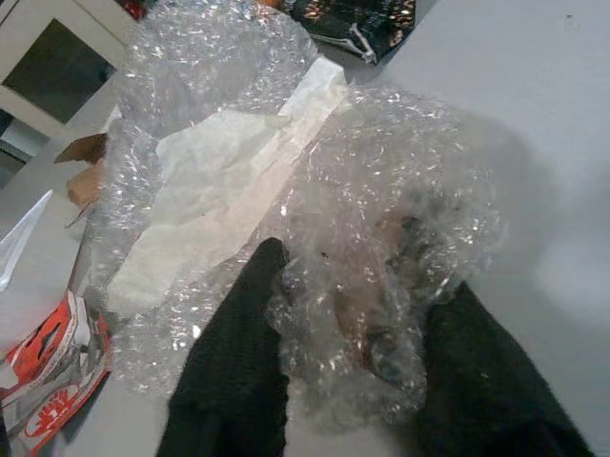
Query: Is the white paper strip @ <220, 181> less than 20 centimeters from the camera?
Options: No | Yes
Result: Yes
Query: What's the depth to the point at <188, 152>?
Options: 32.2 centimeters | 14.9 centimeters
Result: 14.9 centimeters
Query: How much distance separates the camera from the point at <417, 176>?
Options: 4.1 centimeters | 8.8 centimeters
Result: 8.8 centimeters
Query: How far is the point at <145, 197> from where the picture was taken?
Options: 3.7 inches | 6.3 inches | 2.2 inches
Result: 6.3 inches
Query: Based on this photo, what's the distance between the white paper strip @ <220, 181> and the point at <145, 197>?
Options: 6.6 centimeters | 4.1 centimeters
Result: 4.1 centimeters
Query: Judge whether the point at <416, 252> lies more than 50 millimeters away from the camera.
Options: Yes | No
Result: Yes
